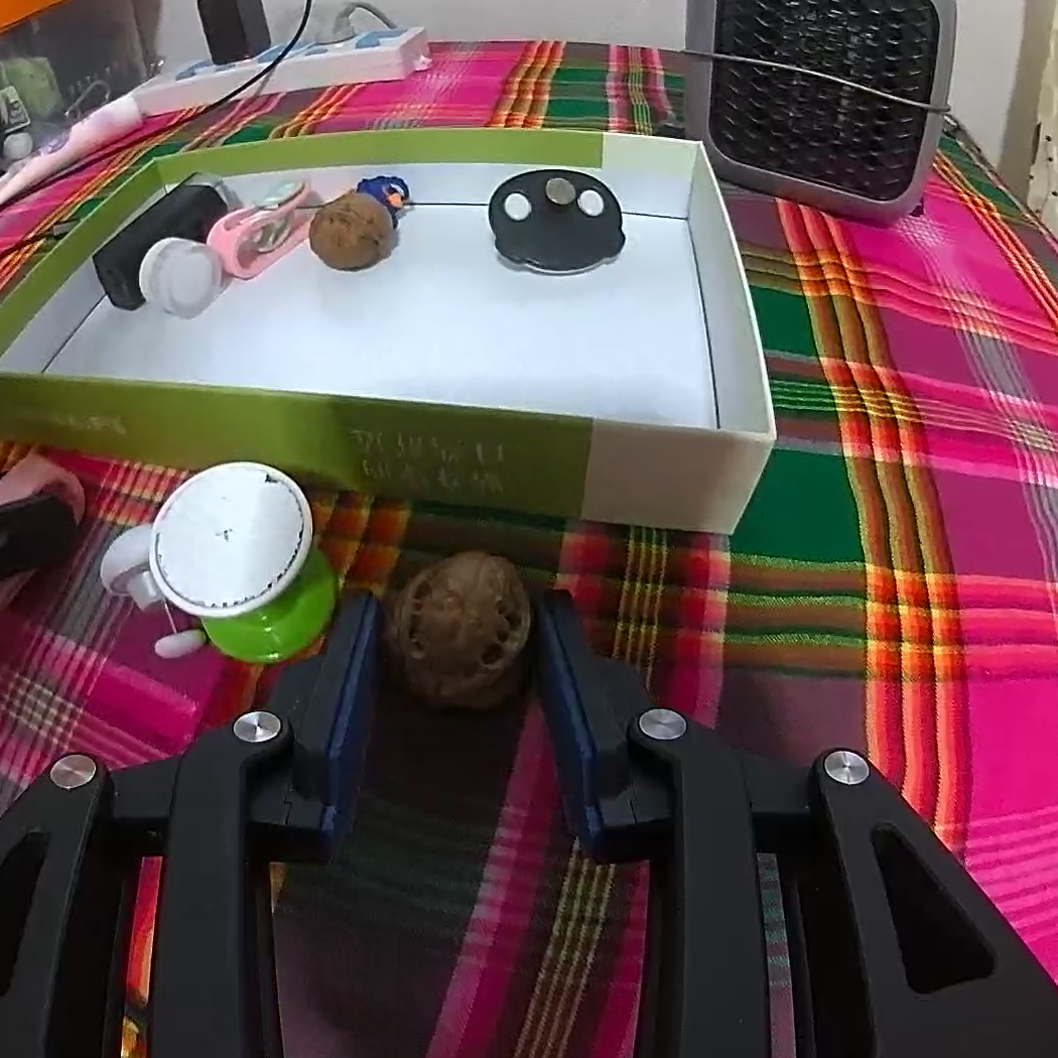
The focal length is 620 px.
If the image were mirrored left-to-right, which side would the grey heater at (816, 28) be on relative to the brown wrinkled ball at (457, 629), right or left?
left
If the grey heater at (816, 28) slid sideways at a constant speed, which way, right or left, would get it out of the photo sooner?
right
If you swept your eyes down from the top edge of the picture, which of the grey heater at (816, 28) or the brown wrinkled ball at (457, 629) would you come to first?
the grey heater
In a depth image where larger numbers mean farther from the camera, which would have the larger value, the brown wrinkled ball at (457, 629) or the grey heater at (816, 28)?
the grey heater
